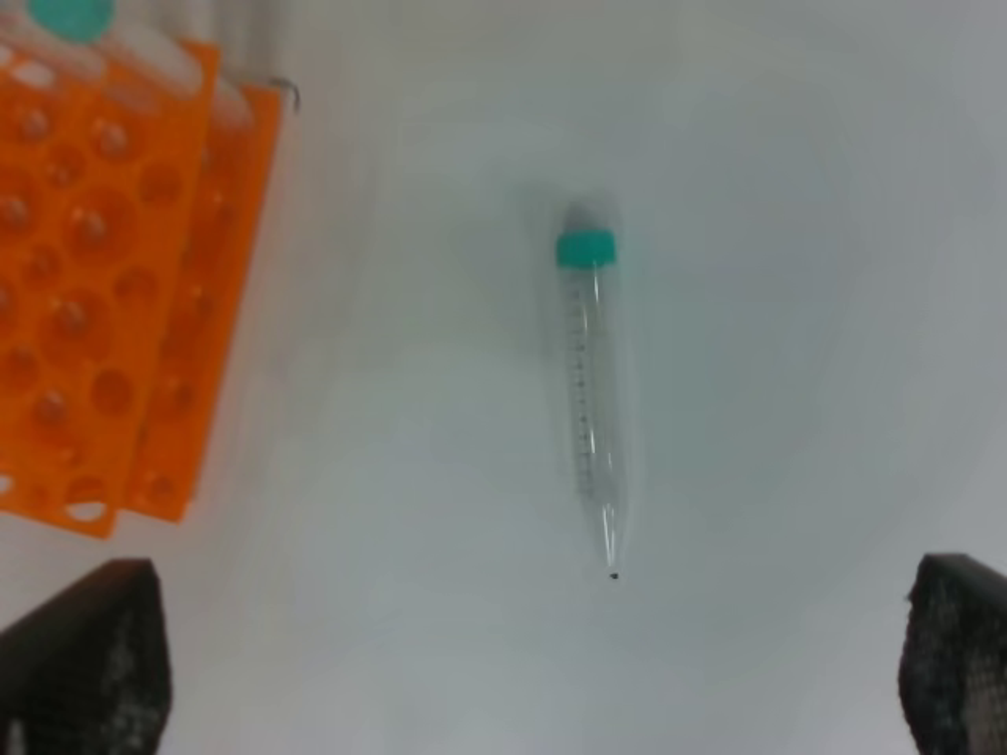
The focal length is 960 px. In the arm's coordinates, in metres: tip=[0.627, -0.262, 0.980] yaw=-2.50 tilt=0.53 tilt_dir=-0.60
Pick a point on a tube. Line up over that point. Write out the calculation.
Tube: at (590, 394)
Where the gripper would land: (610, 523)
Offset right in the picture: about -0.006 m
Offset up in the picture: about 0.047 m
Picture right, in the arm's axes = (cos(yaw), sin(yaw)) = (cos(-2.50), sin(-2.50)) = (-0.801, -0.598)
Picture up, in the arm's axes = (-sin(yaw), cos(yaw)) = (0.598, -0.801)
Move = offset right * picture right + offset up * picture up = -0.006 * (-0.801, -0.598) + 0.047 * (0.598, -0.801) = (0.033, -0.034) m
Target = tip + move = (0.627, -0.262) + (0.033, -0.034) = (0.660, -0.296) m
Length of the move = sqrt(0.033^2 + (-0.034)^2) = 0.047 m
Lined up already (within 0.02 m)? 0.047 >= 0.02, so no
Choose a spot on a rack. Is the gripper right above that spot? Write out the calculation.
Rack: at (95, 283)
Where the gripper would land: (610, 523)
Offset right in the picture: about -0.172 m
Offset up in the picture: about 0.082 m
Picture right, in the arm's axes = (cos(yaw), sin(yaw)) = (cos(-2.50), sin(-2.50)) = (-0.801, -0.598)
Picture up, in the arm's axes = (-sin(yaw), cos(yaw)) = (0.598, -0.801)
Move = offset right * picture right + offset up * picture up = -0.172 * (-0.801, -0.598) + 0.082 * (0.598, -0.801) = (0.187, 0.037) m
Target = tip + move = (0.627, -0.262) + (0.187, 0.037) = (0.814, -0.225) m
Length of the move = sqrt(0.187^2 + 0.037^2) = 0.191 m
Lined up (within 0.02 m)? 0.191 >= 0.02, so no
